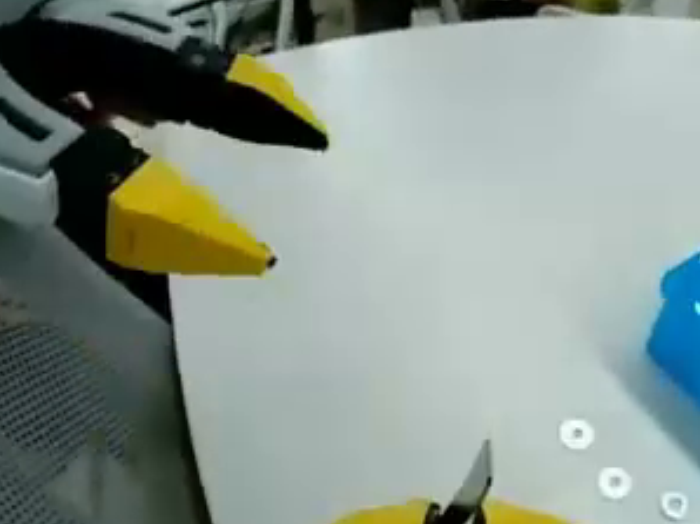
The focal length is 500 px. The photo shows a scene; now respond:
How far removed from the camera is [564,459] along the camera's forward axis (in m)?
0.201

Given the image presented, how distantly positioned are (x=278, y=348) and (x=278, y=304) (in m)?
0.034

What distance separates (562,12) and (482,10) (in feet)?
1.424

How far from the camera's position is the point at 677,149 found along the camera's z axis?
1.288 feet

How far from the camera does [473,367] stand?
247 mm

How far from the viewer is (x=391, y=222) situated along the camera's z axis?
34.6 centimetres

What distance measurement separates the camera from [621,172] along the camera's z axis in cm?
36.8

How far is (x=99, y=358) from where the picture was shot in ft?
0.745

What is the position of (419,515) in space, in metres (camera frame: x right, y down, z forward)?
(0.012, 0.052, 0.091)

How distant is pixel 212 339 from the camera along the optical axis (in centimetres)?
28.4

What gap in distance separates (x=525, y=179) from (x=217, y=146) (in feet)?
0.942

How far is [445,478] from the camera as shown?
0.205m

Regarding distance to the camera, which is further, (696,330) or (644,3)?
(644,3)

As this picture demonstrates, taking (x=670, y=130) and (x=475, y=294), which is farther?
(x=670, y=130)

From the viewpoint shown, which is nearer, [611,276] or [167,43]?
[167,43]

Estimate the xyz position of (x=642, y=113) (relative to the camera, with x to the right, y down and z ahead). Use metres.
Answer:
(0.306, -0.162, 0.448)

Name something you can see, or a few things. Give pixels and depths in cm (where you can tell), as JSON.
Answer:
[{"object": "washers", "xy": [614, 485], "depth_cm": 18.6}, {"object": "tweezers", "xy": [468, 485]}]

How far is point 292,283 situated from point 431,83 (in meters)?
0.329
